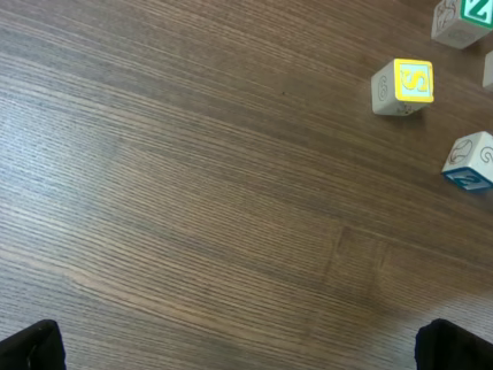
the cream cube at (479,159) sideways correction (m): 0.163 to the right
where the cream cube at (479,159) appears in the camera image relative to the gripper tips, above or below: above
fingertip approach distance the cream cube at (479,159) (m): 0.178
